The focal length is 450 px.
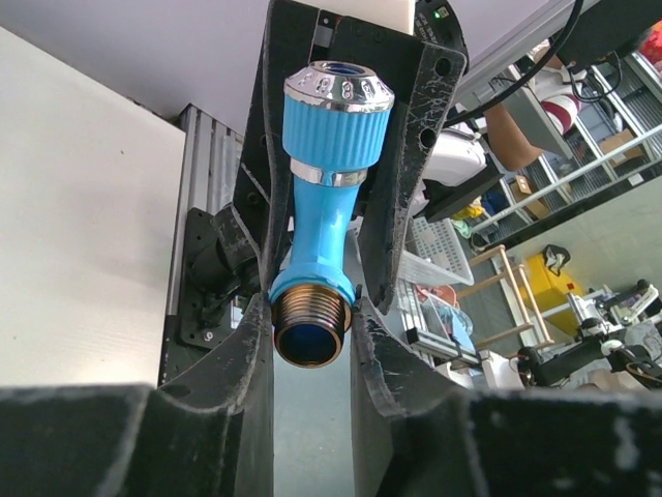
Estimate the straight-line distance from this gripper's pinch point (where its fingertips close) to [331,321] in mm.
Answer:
19

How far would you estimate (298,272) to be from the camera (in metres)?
0.139

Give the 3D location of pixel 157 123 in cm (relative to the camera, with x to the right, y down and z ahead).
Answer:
(-25.7, -18.4, 65.0)

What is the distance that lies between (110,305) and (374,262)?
38.1cm

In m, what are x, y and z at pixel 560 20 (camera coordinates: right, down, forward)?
(0.335, -0.334, 0.654)

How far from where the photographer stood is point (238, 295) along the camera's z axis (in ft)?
1.928

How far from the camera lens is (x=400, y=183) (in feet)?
0.619

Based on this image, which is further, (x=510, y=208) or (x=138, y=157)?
(x=510, y=208)

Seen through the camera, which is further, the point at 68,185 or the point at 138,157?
the point at 138,157

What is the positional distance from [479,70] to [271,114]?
63.9cm

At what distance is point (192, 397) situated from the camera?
0.227 feet

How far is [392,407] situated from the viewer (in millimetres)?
63

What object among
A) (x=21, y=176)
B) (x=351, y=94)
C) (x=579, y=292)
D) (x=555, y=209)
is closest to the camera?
(x=351, y=94)

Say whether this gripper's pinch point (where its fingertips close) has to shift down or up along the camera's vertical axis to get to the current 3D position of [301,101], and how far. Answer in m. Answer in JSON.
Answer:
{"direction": "up", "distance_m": 0.064}

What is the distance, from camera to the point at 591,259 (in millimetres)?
4266

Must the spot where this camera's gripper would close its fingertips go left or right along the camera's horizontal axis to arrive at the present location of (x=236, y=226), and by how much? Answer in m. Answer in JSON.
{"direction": "left", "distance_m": 0.098}

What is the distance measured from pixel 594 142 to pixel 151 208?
4036 mm

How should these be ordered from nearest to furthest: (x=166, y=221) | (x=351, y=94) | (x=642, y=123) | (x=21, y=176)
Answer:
(x=351, y=94) → (x=21, y=176) → (x=166, y=221) → (x=642, y=123)

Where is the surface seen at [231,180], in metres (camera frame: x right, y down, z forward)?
(-0.161, -0.109, 0.712)

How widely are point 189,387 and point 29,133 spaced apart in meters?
0.544

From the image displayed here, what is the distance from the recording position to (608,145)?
3.630m

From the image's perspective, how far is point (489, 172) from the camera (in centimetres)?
57.2

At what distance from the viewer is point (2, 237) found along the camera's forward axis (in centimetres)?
41.6

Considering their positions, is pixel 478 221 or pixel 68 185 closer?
pixel 68 185

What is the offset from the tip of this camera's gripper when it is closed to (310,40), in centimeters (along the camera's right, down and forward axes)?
(-0.4, -10.5, 3.7)

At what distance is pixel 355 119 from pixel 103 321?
0.411 meters

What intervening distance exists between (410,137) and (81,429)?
0.598 ft
